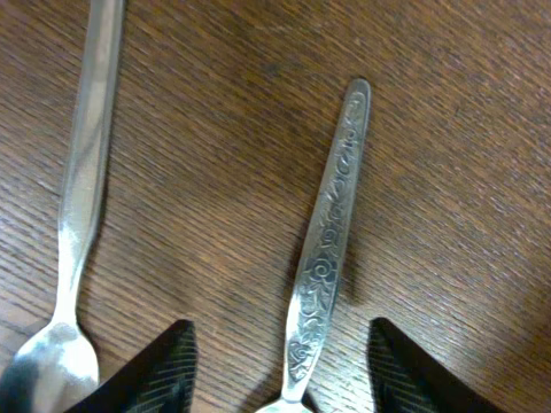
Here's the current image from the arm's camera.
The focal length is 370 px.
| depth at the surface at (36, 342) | 106 millimetres. |
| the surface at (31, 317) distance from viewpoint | 106 millimetres. |
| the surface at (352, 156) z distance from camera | 93 millimetres. |
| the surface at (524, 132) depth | 94 millimetres. |
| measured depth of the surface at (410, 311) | 106 millimetres. |
